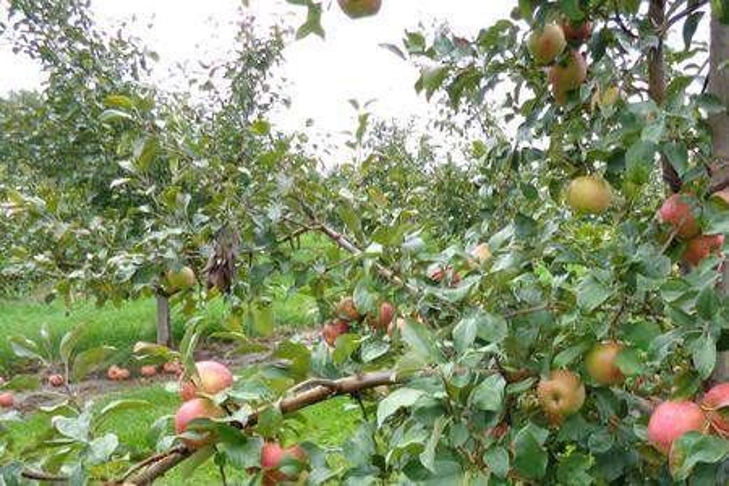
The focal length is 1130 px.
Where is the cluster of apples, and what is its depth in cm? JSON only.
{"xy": [554, 51], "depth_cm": 200.9}
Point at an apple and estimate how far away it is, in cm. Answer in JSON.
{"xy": [674, 423], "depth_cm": 166.2}
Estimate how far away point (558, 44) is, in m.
1.999
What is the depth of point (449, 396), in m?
1.582
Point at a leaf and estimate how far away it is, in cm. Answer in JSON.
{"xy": [397, 402], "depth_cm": 151.3}
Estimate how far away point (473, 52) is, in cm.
209.2
